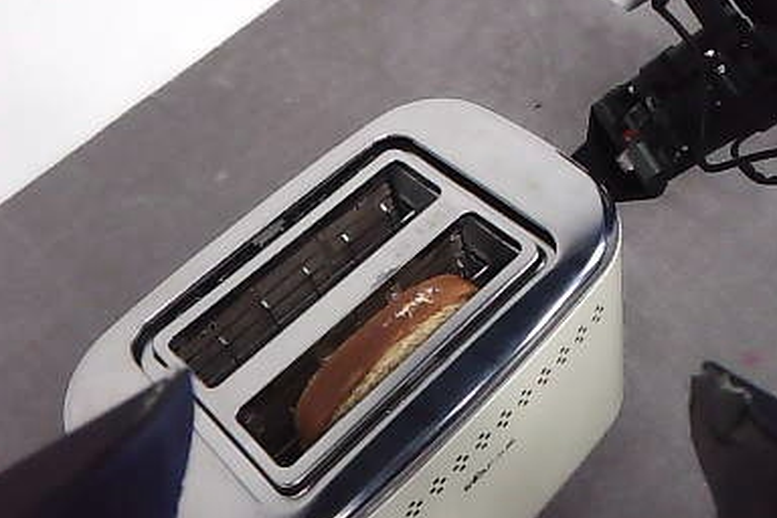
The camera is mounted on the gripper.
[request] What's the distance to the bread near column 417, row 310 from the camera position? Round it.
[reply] Around 16 in.
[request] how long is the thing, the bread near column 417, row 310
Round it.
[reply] My estimate is 4 in.
